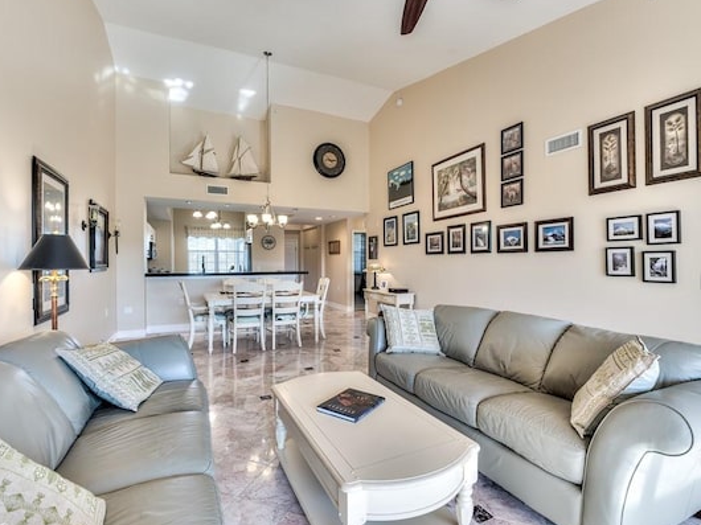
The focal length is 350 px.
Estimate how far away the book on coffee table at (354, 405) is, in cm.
180.6
